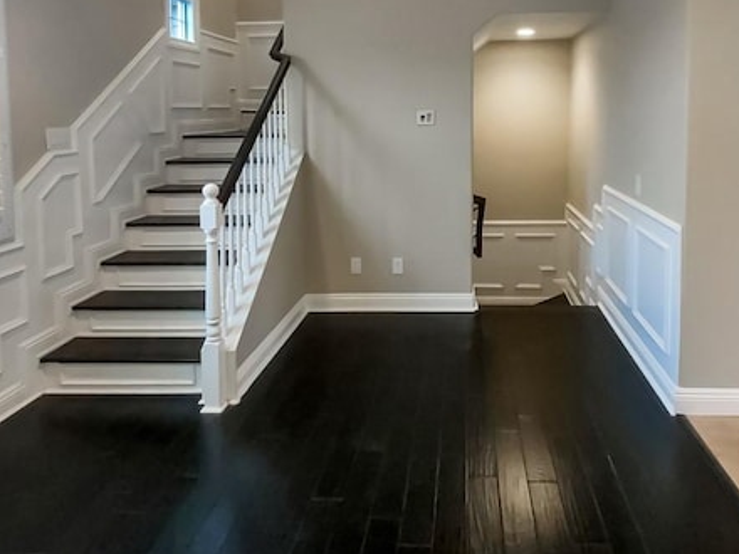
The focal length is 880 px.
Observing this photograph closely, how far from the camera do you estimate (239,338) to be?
471 cm

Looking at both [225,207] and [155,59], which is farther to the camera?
[155,59]

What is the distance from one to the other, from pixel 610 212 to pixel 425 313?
1523 millimetres

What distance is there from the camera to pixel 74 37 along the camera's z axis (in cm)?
520

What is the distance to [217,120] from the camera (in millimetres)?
7514

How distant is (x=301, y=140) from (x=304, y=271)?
0.95 m

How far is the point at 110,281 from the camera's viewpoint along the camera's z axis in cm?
545

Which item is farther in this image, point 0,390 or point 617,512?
point 0,390

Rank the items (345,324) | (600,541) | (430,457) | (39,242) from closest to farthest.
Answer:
(600,541) < (430,457) < (39,242) < (345,324)

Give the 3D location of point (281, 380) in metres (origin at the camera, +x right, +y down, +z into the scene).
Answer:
(-0.48, 0.57, 4.91)

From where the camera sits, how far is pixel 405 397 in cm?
458

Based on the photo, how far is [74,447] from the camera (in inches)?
157

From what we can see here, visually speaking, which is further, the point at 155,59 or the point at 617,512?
the point at 155,59

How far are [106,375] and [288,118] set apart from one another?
2.47 meters

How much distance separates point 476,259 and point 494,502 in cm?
530

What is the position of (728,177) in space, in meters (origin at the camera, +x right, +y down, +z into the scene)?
(1.68, -0.47, 4.07)

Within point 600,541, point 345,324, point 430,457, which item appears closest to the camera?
point 600,541

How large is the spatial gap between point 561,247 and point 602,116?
2.11m

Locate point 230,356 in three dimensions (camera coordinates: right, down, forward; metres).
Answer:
(-0.70, 0.41, 4.55)

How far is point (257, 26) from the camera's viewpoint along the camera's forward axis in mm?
8159

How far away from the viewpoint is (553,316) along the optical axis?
20.4 ft

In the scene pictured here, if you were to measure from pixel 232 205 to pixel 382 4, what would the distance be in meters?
1.93

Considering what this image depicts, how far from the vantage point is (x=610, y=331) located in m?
5.80
